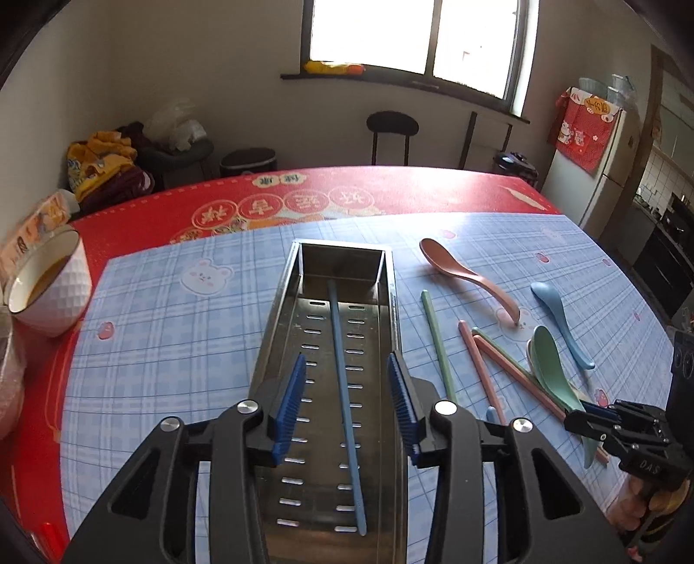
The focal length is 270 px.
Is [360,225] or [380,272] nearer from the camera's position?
[380,272]

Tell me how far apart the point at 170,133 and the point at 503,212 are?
1.039m

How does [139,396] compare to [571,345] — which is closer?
[139,396]

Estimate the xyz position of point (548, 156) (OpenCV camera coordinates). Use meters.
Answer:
(1.609, -1.046, 1.457)

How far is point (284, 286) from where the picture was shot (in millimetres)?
212

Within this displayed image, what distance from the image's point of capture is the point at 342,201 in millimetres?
403

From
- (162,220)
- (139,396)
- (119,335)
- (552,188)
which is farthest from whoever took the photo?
(552,188)

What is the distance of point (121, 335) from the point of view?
202 millimetres

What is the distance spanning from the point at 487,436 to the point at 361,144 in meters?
1.314

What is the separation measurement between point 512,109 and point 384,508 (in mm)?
2071

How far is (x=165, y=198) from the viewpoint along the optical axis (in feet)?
1.311

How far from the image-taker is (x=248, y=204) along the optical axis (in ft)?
1.258

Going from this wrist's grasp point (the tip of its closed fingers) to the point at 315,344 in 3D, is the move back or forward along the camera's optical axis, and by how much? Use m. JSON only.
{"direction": "forward", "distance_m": 0.092}

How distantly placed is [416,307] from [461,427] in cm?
20.0

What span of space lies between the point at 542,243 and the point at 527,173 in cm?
101.7

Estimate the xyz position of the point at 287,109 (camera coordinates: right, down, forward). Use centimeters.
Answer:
(-24.6, -76.9, 94.6)

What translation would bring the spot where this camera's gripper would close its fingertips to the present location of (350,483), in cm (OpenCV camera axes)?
(0.4, 9.6, 1.4)

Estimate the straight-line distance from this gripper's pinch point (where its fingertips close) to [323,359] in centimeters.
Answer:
8.8

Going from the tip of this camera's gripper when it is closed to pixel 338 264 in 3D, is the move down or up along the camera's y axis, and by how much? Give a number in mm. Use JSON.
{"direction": "up", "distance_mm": 59}

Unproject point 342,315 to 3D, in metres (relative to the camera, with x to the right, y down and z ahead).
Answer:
(-0.003, 0.024, 0.247)

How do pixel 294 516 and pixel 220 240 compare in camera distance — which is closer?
pixel 294 516

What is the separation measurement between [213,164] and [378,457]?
1.240 metres

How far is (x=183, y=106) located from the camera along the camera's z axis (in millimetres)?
652

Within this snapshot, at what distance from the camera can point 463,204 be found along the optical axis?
445mm

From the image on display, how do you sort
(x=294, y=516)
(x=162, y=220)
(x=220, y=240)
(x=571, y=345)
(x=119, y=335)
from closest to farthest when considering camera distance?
(x=294, y=516) < (x=119, y=335) < (x=571, y=345) < (x=220, y=240) < (x=162, y=220)

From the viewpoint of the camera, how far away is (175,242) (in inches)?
12.25

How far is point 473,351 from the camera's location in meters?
0.221
